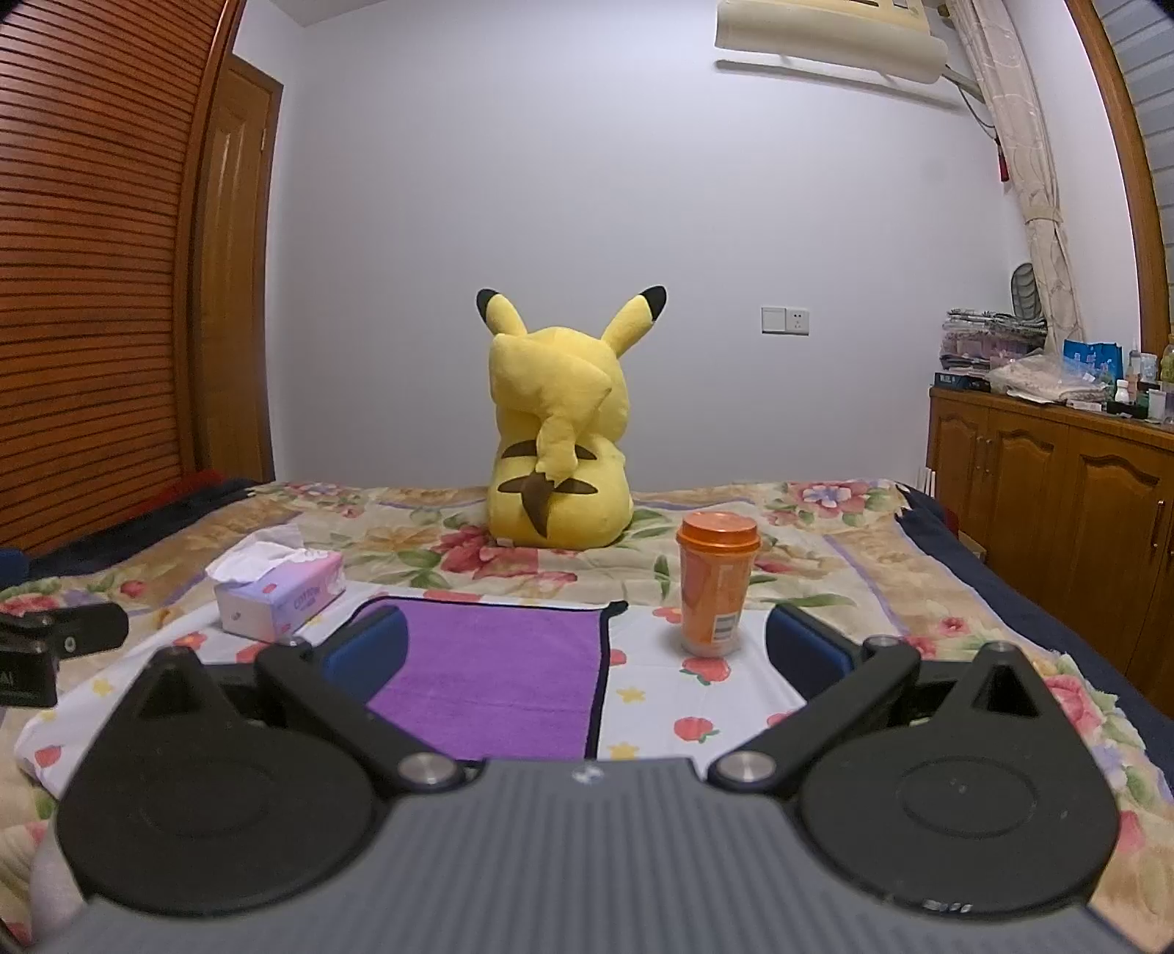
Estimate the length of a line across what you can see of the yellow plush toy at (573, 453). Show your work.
Physical span ≈ 34.9 cm
Edges: (572, 329), (575, 549)
Span in the image = √((575 − 572)² + (549 − 329)²) = 220 px
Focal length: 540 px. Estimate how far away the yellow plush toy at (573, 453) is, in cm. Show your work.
Depth = focal length × physical span ÷ span in the image = 540 × 34.9 ÷ 220 = 85.7 cm
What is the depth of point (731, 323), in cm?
170.4
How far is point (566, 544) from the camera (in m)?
0.826
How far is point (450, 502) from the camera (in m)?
1.078
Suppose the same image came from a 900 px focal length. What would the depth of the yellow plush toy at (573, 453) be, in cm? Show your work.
Depth = focal length × physical span ÷ span in the image = 900 × 34.9 ÷ 220 = 142.8 cm
